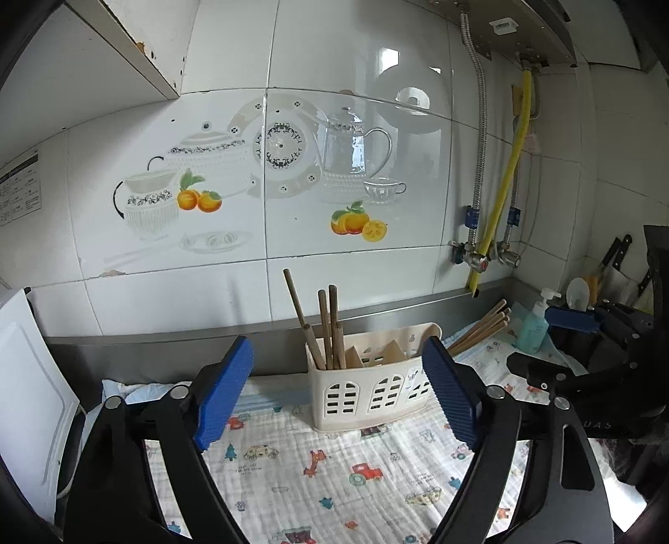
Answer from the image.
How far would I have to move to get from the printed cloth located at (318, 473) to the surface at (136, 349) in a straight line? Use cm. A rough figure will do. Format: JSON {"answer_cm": 34}
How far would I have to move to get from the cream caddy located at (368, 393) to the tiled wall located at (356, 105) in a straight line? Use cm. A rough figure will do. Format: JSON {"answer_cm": 41}
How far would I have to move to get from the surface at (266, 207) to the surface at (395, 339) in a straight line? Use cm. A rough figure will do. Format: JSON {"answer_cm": 26}
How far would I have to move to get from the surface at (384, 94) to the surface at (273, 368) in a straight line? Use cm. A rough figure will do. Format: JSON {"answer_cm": 49}
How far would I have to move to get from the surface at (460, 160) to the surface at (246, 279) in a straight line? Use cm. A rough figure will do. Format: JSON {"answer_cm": 44}
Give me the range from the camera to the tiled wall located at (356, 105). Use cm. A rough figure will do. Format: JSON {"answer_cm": 33}
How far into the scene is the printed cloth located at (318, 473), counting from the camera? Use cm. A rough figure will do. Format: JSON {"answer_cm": 26}
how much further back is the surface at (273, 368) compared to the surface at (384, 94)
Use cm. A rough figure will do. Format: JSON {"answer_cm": 8}
